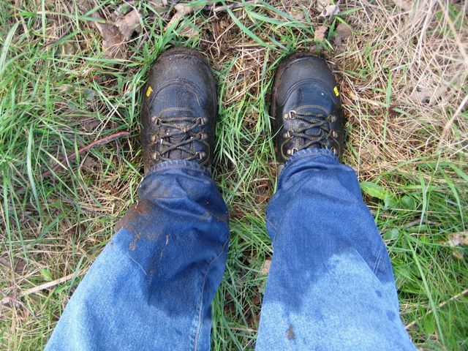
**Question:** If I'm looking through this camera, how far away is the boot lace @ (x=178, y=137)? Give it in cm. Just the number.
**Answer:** 86.6

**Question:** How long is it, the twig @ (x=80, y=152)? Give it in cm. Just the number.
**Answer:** 20.3

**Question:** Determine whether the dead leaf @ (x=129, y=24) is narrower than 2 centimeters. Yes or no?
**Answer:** No.

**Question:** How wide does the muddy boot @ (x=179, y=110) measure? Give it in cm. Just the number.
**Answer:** 11.9

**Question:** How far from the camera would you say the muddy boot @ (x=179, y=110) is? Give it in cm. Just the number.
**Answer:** 87.4

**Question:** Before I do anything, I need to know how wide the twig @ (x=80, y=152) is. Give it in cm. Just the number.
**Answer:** 0.7

